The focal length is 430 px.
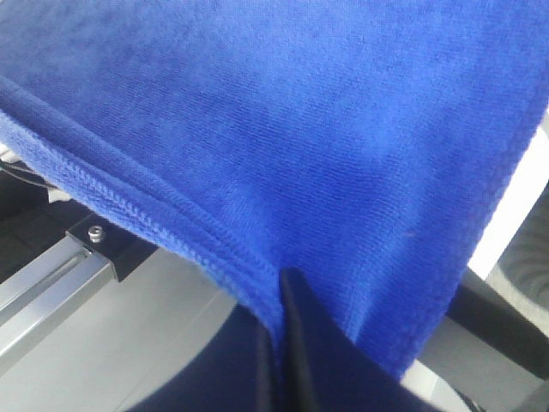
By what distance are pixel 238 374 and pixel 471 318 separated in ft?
0.757

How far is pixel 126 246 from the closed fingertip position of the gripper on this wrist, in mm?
196

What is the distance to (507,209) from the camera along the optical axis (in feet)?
1.385

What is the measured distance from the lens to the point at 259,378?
0.225 ft

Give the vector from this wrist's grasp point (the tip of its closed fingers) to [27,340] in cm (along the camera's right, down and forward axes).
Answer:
(-14.1, 5.3, 12.6)

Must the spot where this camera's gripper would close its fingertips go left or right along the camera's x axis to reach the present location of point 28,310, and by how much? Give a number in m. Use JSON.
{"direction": "left", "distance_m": 0.144}

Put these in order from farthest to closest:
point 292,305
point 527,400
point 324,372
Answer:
point 527,400, point 292,305, point 324,372

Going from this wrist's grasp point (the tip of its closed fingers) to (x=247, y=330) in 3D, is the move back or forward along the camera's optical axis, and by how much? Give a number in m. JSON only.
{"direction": "back", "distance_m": 0.035}

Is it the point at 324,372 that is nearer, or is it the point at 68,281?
the point at 324,372

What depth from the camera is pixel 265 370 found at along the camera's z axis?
72 millimetres

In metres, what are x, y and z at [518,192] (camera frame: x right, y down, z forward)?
(0.230, 0.001, 0.409)

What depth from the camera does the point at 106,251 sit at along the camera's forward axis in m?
0.284

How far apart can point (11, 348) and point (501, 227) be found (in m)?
0.426

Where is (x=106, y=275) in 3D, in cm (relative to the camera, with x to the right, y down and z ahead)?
(-11.0, 5.5, 28.4)

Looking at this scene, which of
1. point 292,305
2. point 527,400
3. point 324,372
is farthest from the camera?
point 527,400

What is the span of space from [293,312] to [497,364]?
21.2 cm

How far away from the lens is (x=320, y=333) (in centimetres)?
8.4

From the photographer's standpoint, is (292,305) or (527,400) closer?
(292,305)

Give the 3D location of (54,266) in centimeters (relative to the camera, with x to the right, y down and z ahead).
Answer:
(-14.1, 4.8, 27.8)

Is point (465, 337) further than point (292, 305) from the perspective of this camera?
Yes

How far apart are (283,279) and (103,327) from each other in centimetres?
22.8

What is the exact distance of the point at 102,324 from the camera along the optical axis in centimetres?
29.0

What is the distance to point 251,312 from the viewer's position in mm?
92

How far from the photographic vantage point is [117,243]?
289 mm

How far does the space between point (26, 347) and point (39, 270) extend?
0.047m

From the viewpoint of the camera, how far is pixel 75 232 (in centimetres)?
29.3

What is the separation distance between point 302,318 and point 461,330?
0.687 feet
